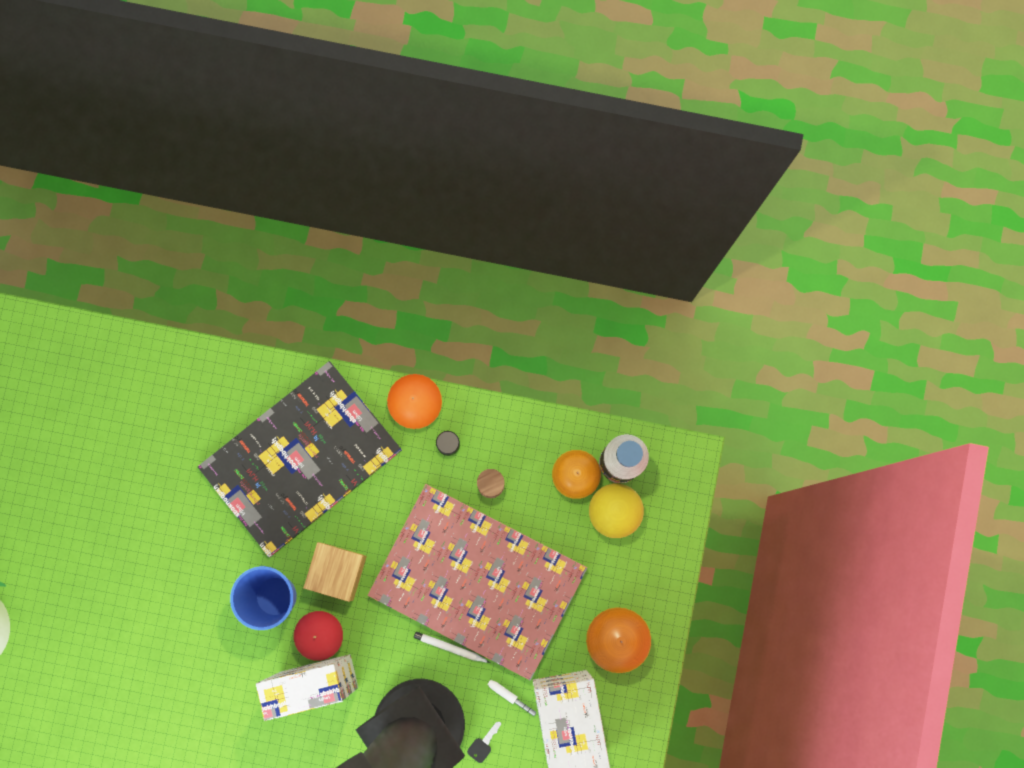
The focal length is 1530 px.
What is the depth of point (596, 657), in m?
1.827
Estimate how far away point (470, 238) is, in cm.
270.1
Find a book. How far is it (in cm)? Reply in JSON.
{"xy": [299, 459], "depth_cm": 189.4}
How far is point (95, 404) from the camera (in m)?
1.913
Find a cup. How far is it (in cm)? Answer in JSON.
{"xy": [262, 598], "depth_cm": 188.2}
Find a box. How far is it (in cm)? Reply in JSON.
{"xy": [571, 721], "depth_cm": 172.0}
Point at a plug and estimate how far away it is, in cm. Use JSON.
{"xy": [510, 696], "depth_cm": 186.4}
